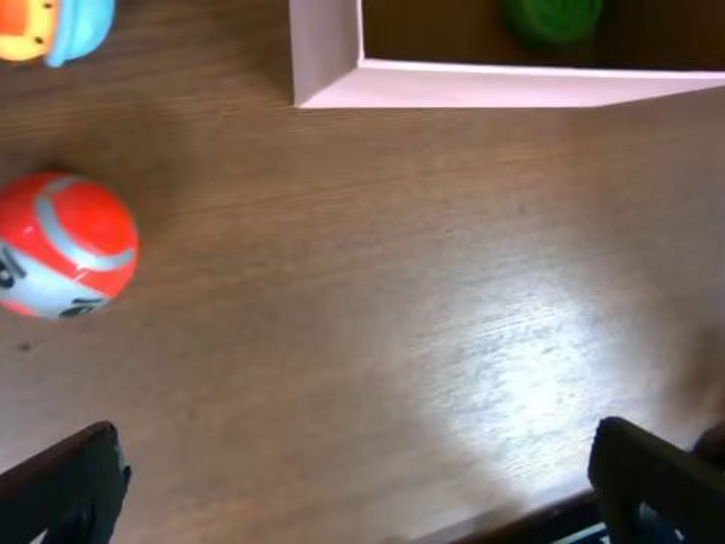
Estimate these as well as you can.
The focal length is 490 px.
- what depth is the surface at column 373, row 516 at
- Roughly 30.4 centimeters
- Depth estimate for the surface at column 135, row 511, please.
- Roughly 25.8 centimeters
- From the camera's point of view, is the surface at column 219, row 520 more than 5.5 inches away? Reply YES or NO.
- YES
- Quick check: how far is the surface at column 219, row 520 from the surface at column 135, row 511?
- Roughly 4.5 centimeters
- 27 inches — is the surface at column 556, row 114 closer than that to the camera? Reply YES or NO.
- YES
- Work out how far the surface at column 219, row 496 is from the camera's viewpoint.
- Roughly 27.1 centimeters
